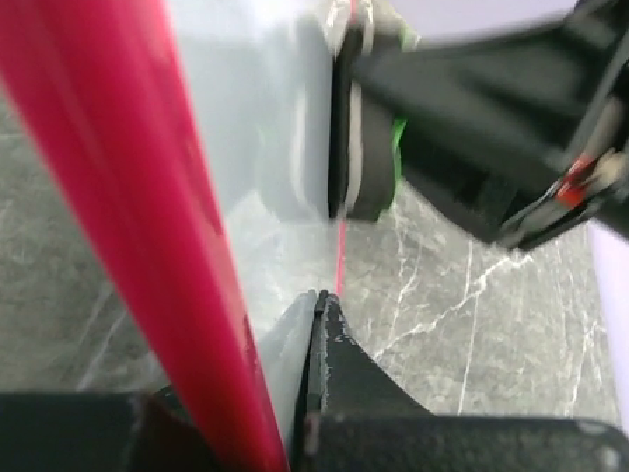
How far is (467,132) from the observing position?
182 millimetres

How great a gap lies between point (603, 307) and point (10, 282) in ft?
2.719

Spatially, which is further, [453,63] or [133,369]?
[133,369]

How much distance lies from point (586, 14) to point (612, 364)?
741 millimetres

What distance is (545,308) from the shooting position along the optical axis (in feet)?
2.178

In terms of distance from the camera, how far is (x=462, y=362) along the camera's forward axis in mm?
493

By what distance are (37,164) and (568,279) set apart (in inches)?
27.33

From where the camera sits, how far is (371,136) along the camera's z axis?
0.194m

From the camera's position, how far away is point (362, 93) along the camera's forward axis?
19.5cm

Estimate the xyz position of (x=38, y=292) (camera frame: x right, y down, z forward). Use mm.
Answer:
(-125, 25, 251)

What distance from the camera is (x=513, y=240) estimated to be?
0.718 feet

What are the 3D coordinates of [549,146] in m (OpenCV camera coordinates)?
(0.077, -0.029, 0.176)

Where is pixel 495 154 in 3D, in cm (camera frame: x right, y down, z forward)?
(6.0, -2.7, 18.1)

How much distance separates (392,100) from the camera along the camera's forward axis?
0.188 meters

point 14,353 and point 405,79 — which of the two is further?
point 14,353

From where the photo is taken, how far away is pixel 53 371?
0.806 feet

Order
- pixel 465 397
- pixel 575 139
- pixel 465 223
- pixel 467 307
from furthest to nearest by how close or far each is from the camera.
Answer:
pixel 467 307 → pixel 465 397 → pixel 465 223 → pixel 575 139

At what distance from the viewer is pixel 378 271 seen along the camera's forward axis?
1.444 feet

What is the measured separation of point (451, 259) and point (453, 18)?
0.277 metres

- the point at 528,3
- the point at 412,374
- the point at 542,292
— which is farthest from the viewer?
the point at 542,292

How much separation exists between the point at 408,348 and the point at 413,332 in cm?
1.8

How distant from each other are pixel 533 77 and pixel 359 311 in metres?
0.251

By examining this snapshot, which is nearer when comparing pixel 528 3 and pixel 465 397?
pixel 465 397
